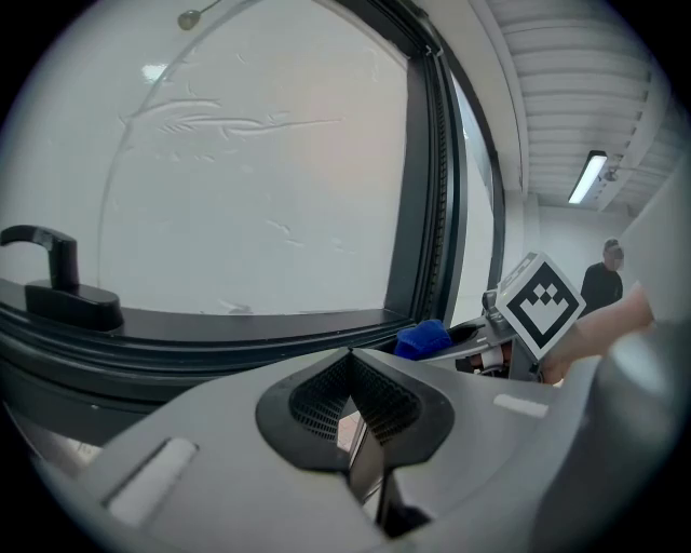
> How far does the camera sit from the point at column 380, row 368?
Approx. 7.5 centimetres.
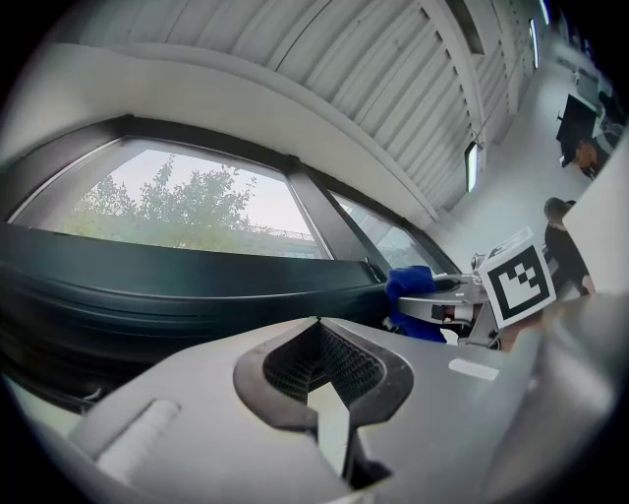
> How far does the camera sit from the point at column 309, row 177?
Approx. 57.4 centimetres.
